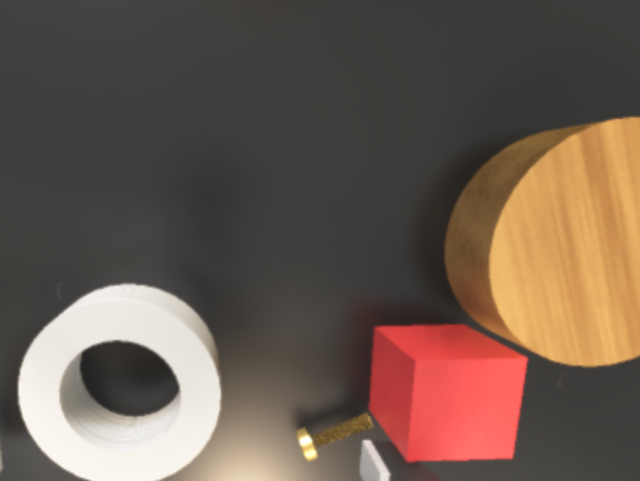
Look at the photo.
Prompt: Which is the closer of the two, the cube near (445, 391) or pixel (442, 327)?
[A] pixel (442, 327) [B] the cube near (445, 391)
Response: B

Prompt: Taking depth into account, what's the distance between the cube near (445, 391) and pixel (442, 327)?
[A] 2.4 inches [B] 5.2 inches [C] 1.1 inches [D] 0.5 inches
Response: C

Prompt: How far do you reckon the bolt near (331, 434) is from the cylinder near (595, 238)?
[A] 0.7 inches [B] 3.3 inches [C] 2.0 inches [D] 1.2 inches
Response: B

Prompt: Let me know the depth of the bolt near (331, 434).
[A] 2.4 inches [B] 1.1 inches [C] 5.2 inches
Response: C

Prompt: What distance separates the cylinder near (595, 238) from the camera?
[A] 9.8 inches [B] 7.0 inches [C] 5.0 inches [D] 13.9 inches
Response: C

